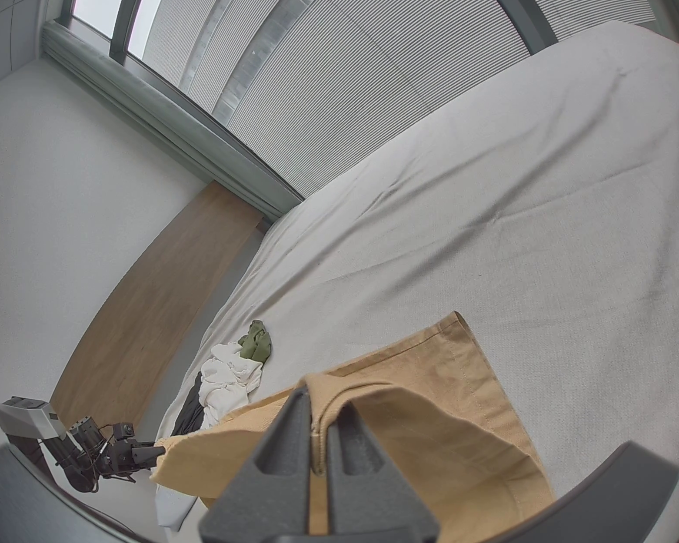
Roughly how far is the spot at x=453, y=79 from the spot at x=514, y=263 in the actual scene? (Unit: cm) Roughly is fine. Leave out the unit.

88

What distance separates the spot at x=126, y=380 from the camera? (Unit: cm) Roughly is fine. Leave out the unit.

62

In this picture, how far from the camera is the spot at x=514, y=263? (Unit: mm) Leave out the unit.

209

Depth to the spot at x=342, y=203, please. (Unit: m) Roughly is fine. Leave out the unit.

0.71

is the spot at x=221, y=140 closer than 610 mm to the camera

no

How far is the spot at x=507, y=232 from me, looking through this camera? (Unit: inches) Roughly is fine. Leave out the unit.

9

